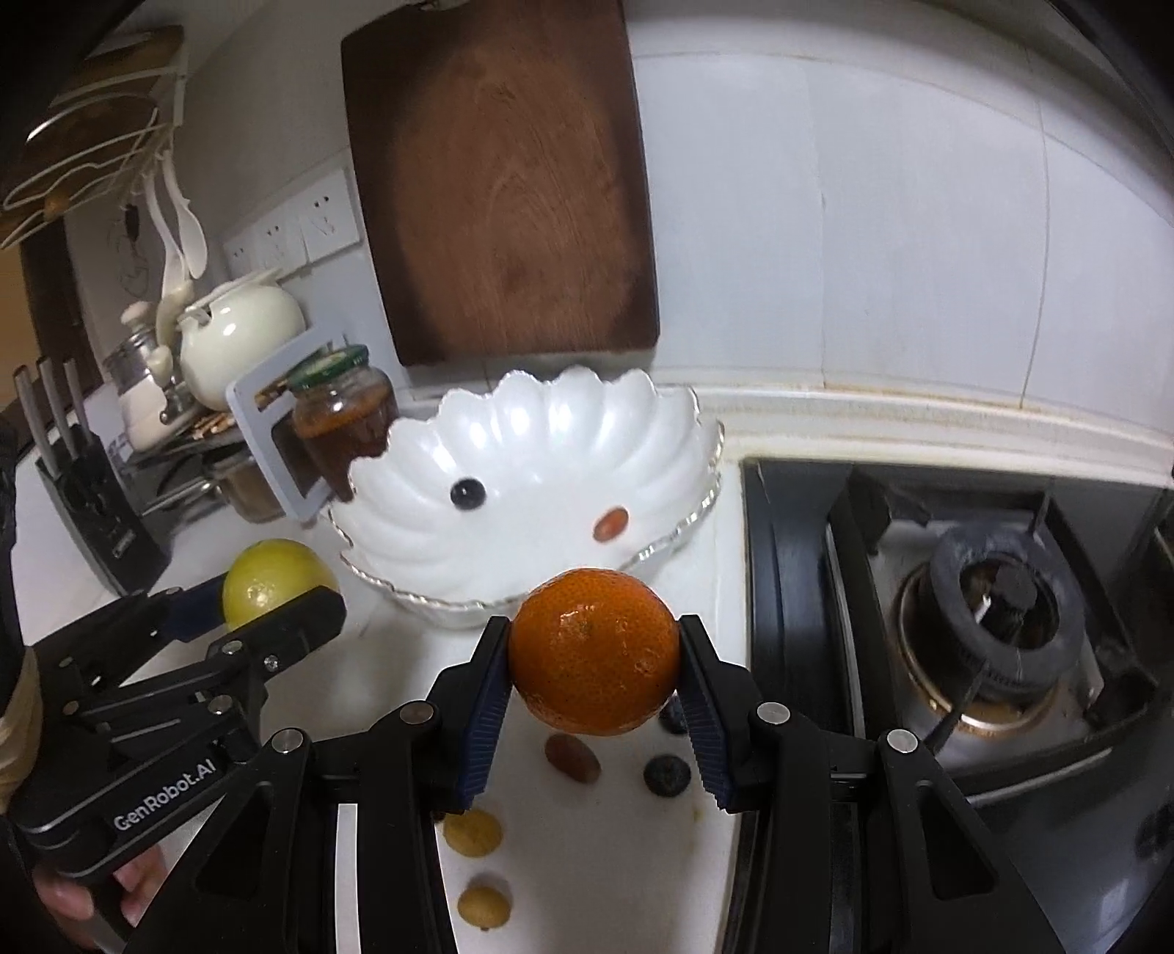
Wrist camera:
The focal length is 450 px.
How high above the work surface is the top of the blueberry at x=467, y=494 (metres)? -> 0.031 metres
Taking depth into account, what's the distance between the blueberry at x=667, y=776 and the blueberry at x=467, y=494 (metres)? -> 0.256 metres
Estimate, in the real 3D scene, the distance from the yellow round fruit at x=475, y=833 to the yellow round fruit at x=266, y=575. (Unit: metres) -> 0.138 metres
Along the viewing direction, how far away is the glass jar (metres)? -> 0.333 metres
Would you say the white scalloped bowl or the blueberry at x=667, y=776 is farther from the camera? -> the white scalloped bowl
